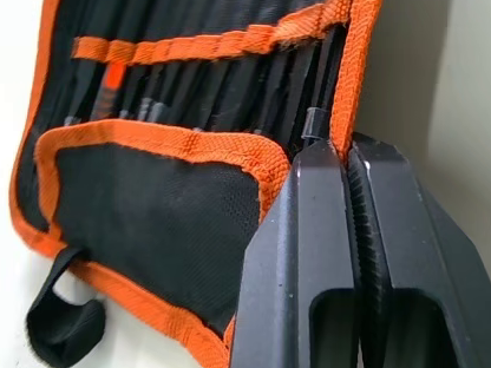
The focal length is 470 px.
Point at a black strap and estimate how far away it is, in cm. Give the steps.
Pixel: (64, 330)
Edge pixels: (39, 293), (104, 325)
Size in the image = sqrt((104 - 39)**2 + (325 - 293)**2) = 72 px
True size ~ 2.6 cm
Depth = focal length * true size / size in the image = 470 * 2.6 / 72 = 17.0 cm
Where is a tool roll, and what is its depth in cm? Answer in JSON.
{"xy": [203, 41], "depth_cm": 16.4}
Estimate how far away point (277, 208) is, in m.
0.071
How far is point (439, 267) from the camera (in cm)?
6.1
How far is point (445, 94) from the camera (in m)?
0.113
